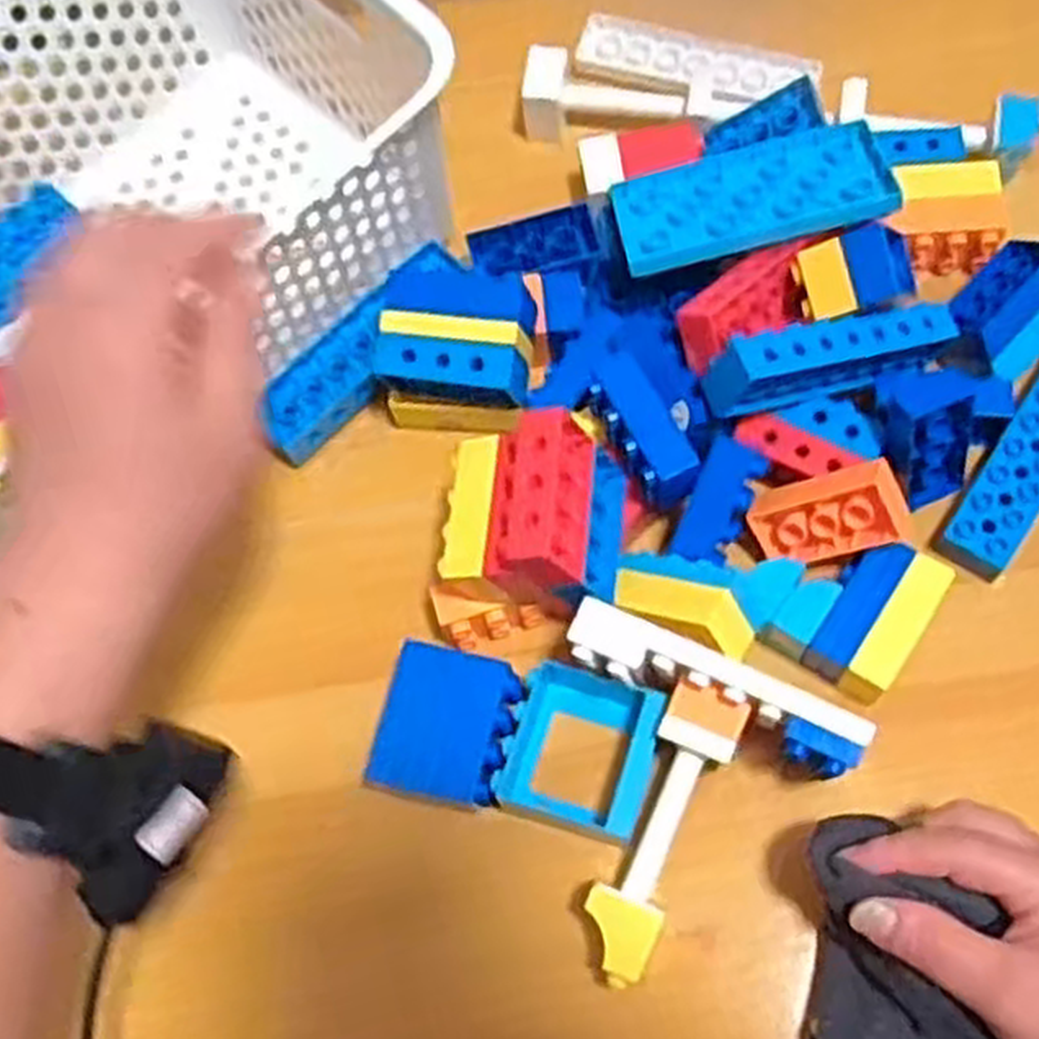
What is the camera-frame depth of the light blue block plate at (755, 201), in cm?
52.6
